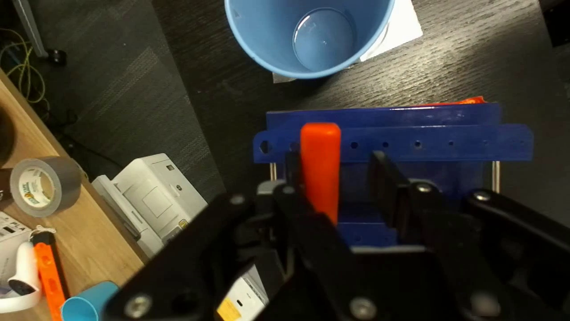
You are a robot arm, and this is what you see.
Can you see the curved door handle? no
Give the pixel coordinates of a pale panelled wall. I can't answer that: there isn't a pale panelled wall in the photo.
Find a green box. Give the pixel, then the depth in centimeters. This photo doesn't show any green box.
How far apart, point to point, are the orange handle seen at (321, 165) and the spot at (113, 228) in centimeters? ~70.1 centimetres
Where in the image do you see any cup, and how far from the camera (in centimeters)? (266, 30), 27.6 centimetres
